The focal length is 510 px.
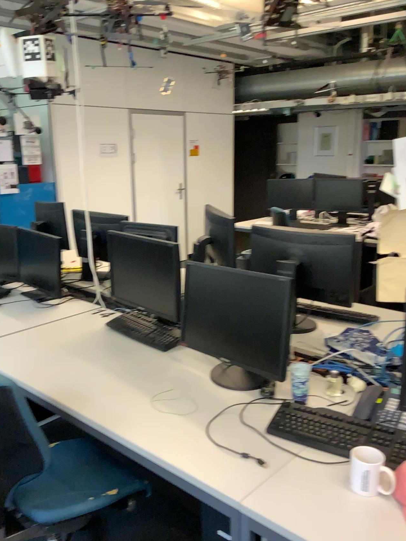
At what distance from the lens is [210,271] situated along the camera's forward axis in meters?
2.02

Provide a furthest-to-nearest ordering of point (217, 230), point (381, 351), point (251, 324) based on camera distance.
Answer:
1. point (217, 230)
2. point (381, 351)
3. point (251, 324)

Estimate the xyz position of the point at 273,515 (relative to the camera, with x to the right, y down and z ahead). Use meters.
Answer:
(0.17, 0.60, 1.27)

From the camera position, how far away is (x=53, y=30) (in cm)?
254

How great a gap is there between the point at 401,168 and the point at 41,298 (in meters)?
2.28

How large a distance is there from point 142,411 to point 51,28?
1.92 meters

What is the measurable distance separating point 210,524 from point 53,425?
52.6 inches

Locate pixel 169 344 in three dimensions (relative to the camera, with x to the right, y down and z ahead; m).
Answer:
(-0.15, 0.33, 2.32)

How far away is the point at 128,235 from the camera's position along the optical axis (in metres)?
2.43

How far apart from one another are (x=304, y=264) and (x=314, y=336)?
346mm

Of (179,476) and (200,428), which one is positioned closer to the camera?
(179,476)

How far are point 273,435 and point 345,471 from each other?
25 centimetres

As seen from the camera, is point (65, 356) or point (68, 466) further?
point (65, 356)

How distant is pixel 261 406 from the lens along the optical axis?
1801 mm

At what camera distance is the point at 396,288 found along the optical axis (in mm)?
1590

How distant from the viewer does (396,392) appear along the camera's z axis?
1751 millimetres

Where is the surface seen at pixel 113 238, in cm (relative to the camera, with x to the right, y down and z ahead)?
(-43, -16, 249)

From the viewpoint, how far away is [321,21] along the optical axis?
5.57 ft

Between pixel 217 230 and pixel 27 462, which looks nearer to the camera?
pixel 27 462

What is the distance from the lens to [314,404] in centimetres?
177

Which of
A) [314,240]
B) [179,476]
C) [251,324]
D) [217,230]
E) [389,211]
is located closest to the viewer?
[179,476]

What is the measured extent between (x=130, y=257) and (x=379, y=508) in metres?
1.53

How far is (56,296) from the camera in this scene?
3.13m
